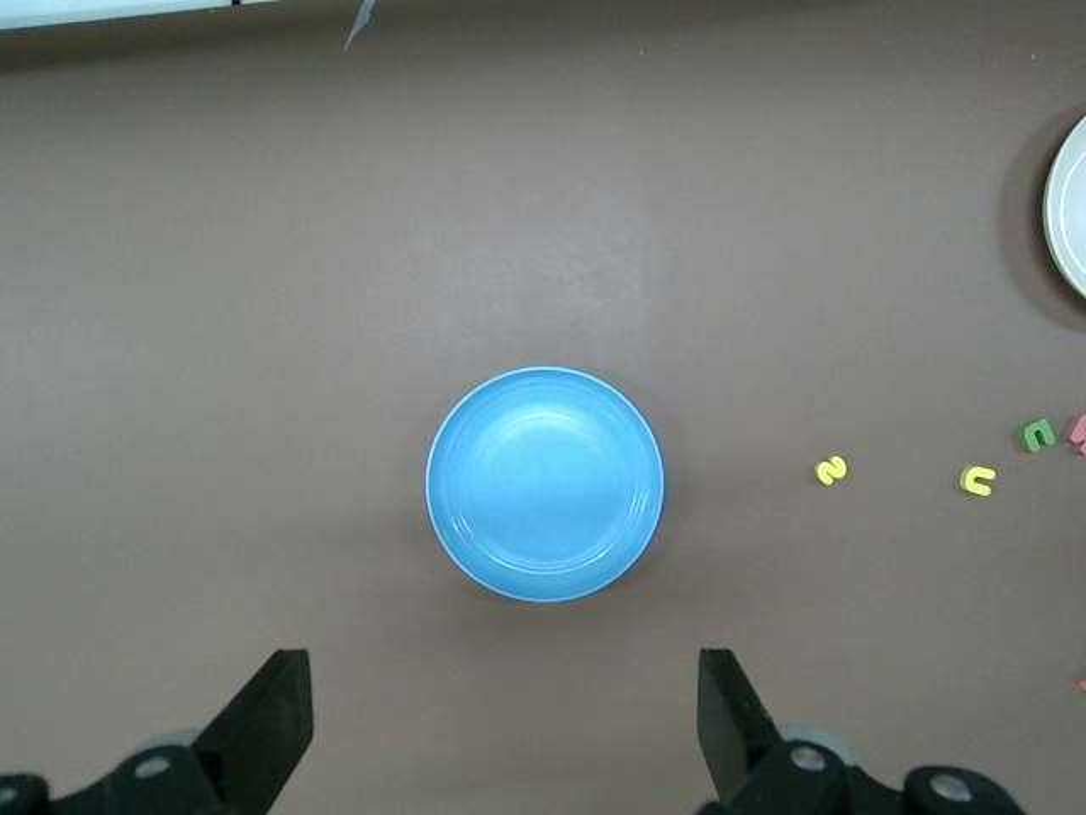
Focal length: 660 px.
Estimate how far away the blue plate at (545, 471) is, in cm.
54.8
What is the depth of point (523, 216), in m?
0.556
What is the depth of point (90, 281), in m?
0.561
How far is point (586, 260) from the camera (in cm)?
55.9
